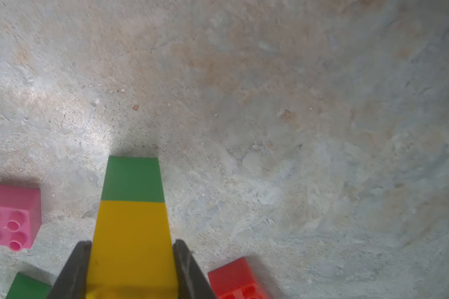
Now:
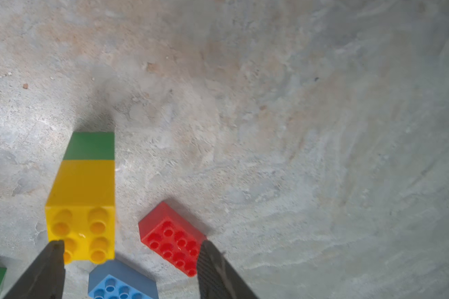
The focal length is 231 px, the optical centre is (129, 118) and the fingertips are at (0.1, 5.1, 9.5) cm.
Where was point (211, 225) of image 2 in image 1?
[286, 292]
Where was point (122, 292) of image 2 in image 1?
out of view
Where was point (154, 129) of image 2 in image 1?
[263, 183]
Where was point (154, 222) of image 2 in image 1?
[233, 283]
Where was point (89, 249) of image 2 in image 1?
out of view
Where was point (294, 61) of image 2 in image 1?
out of view
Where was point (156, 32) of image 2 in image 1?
[310, 77]
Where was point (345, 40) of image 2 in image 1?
out of view
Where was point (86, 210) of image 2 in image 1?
out of view
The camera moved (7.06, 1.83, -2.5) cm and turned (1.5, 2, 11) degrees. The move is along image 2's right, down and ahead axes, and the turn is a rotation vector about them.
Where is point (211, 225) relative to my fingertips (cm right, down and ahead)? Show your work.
Match in image 1: (286, 292)
Lens distortion: small
Without the rotation = (286, 292) rotated by (-1.5, -2, -11) degrees = (308, 265)
Parallax in x = 308 - 211 = 97 px
Pixels from centre = 308 - 129 = 179 px
Depth = (focal length · move right - pixels from centre · move ahead) / parallax = (231 · 7.06 - 179 · (-2.5)) / 97 = (1630.86 - (-447.5)) / 97 = 2078.36 / 97 = 21.4 cm
Right of the camera ≈ 7.7 cm
Down from the camera ≈ 9.3 cm
From the fingertips = (right, down, depth) - fingertips = (7.7, 9.3, 21.4) - (0.1, 5.1, 9.5) = (7.6, 4.2, 11.9) cm
If I closed now, would that point be between the fingertips? no
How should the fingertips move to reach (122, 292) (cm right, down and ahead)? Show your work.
Match in image 1: out of view, so can't triangulate
Depth by eye ≈ 21.4 cm
Right of the camera ≈ -0.6 cm
Down from the camera ≈ 15.1 cm
From the fingertips = (right, down, depth) - fingertips = (-0.6, 15.1, 21.4) - (0.1, 5.1, 9.5) = (-0.7, 10.0, 11.9) cm
If I closed now, would that point be between the fingertips? no
